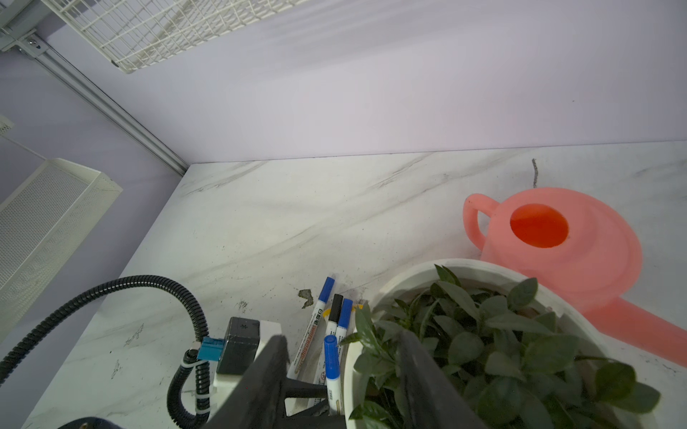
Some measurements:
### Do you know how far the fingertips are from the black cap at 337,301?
25.1 centimetres in a straight line.

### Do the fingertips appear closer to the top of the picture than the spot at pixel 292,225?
No.

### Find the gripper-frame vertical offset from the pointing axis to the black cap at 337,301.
Move 17.2 centimetres down.

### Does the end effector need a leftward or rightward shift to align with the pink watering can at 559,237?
The answer is right.

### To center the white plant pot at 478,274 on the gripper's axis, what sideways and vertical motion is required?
Go 10.7 centimetres right and 3.7 centimetres down.

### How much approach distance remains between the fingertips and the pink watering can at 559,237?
About 10.7 centimetres along the axis.

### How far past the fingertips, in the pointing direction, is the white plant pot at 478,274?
Approximately 7.9 centimetres.

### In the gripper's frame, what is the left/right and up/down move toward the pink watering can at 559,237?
Move 18.7 centimetres right and 2.4 centimetres down.

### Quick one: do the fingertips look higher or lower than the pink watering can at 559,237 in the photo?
In the photo, the fingertips appear lower than the pink watering can at 559,237.

